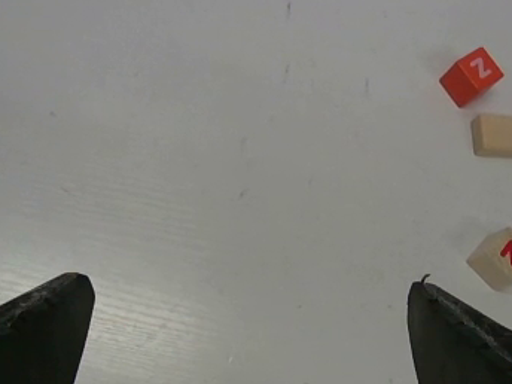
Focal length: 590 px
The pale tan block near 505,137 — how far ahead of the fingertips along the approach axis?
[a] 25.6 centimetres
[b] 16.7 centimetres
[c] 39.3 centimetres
[a]
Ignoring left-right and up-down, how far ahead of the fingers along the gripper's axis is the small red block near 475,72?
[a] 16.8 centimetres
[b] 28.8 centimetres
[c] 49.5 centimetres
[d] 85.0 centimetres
[b]
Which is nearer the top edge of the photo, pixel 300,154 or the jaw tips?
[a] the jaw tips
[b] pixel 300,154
[b]
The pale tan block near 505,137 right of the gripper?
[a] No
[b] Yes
[b]
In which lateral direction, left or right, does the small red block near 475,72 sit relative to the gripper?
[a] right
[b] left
[a]
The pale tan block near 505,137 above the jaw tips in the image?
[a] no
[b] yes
[b]
